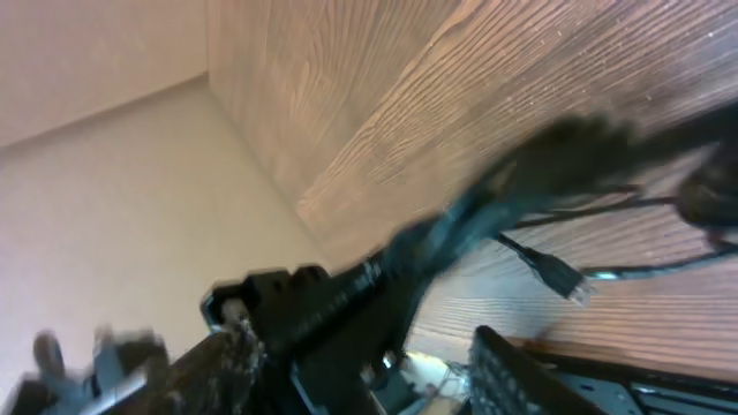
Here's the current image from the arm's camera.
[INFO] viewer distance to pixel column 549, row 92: 28.0 centimeters
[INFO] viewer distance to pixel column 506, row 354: 7.6 centimeters
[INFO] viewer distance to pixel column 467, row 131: 36.3 centimeters
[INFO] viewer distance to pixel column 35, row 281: 73.1 centimeters
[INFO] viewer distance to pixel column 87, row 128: 82.4 centimeters
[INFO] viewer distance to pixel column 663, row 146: 23.9 centimeters
